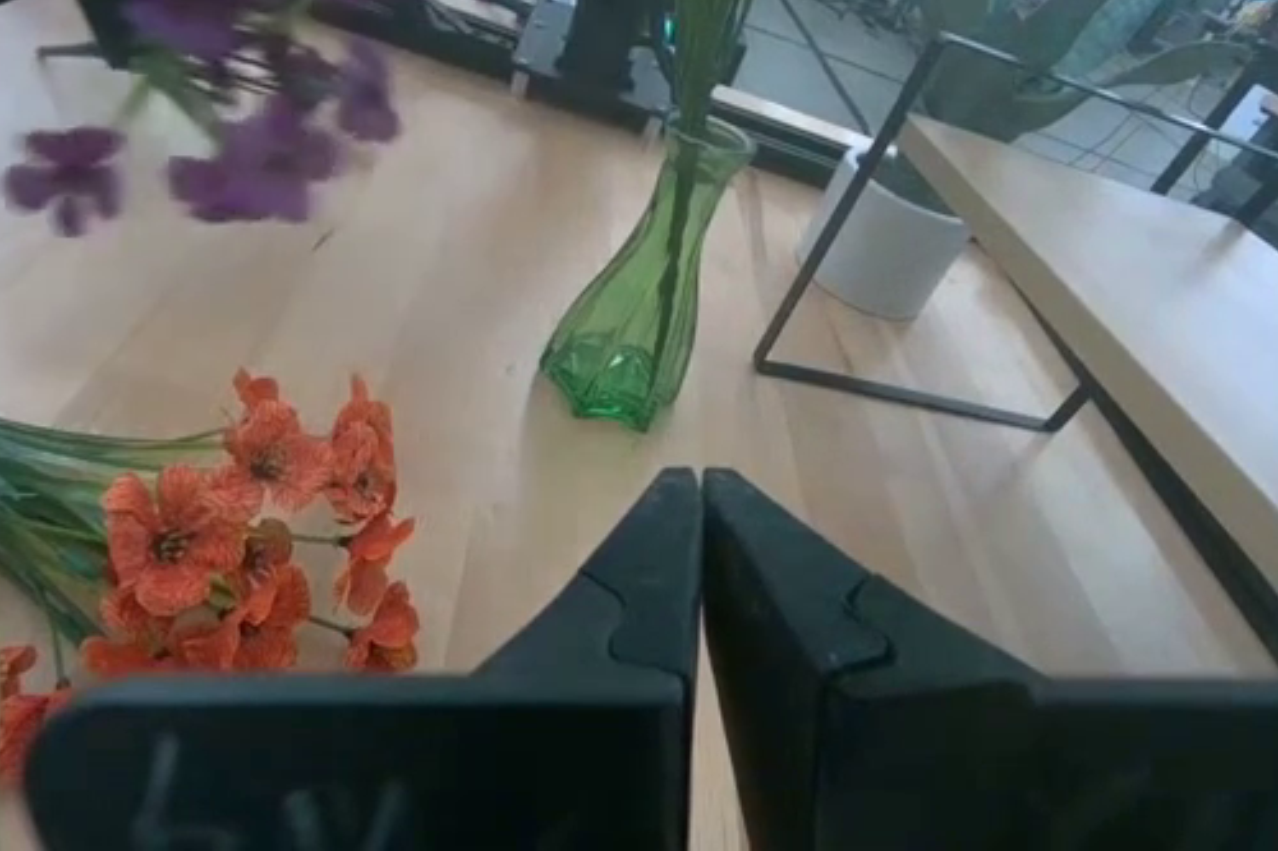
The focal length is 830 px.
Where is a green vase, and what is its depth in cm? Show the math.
Position in the image: (614, 356)
Edge pixels: (585, 416), (744, 133)
Size in pixels = sqrt((744 - 585)**2 + (416 - 133)**2) = 325 px
Actual size ~ 13.5 cm
Distance from the camera = focal length * actual size / size in pixels = 830 * 13.5 / 325 = 34.5 cm
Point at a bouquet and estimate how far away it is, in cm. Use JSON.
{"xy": [134, 532], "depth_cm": 19.8}
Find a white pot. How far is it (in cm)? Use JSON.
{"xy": [893, 251], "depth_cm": 50.9}
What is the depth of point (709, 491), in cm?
10.3
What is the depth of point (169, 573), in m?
0.20
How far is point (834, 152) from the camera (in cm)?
70.4
